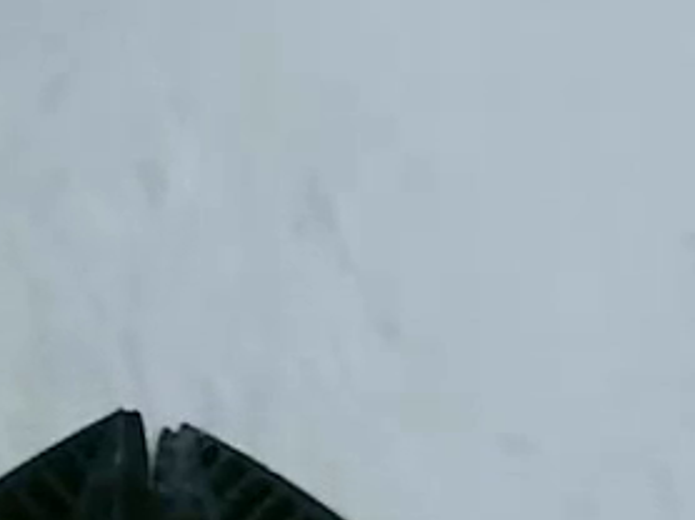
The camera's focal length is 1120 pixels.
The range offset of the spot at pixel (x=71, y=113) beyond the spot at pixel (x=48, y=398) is 3.9 cm.
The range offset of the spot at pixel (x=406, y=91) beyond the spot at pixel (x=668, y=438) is 4.6 cm.
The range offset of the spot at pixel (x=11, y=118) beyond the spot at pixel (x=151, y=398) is 3.9 cm.
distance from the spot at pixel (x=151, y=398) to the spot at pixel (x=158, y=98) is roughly 8.3 cm
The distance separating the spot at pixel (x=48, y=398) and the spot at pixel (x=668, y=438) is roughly 13.3 cm.
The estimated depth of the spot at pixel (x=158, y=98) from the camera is 28.7 cm.
